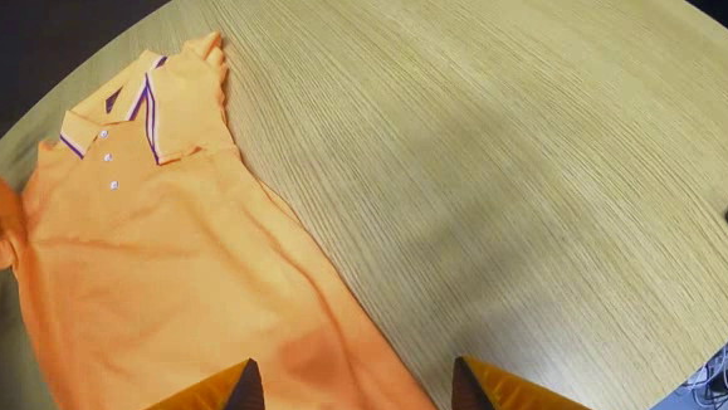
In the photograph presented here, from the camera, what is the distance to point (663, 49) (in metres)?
0.256

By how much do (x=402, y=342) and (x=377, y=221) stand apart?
8.7 centimetres

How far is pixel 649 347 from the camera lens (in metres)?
0.177

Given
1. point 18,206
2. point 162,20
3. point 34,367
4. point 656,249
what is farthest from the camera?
point 162,20

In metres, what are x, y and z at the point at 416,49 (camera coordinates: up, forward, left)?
(0.149, 0.317, -0.046)

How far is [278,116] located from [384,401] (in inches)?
9.99

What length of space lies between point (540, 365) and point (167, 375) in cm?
23.9

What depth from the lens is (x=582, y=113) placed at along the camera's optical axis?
0.252 metres

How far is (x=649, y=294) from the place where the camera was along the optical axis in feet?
0.625

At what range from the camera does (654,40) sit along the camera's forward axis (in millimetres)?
262

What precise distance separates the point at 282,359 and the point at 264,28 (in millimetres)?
371

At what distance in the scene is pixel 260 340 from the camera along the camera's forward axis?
23.2cm

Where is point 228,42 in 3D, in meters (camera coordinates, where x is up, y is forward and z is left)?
(0.208, 0.401, 0.151)

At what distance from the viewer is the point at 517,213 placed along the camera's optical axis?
235 millimetres

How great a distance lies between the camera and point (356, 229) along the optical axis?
0.843 ft

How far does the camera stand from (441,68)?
0.301 metres

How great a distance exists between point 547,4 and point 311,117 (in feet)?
0.838

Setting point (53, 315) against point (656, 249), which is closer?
point (656, 249)

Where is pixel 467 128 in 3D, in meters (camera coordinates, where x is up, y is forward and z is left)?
(0.060, 0.270, -0.072)

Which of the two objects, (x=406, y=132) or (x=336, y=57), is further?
(x=336, y=57)

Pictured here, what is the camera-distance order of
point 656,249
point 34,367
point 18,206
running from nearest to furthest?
1. point 656,249
2. point 34,367
3. point 18,206

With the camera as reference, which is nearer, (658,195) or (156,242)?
(658,195)

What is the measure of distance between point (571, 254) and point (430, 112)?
149 mm
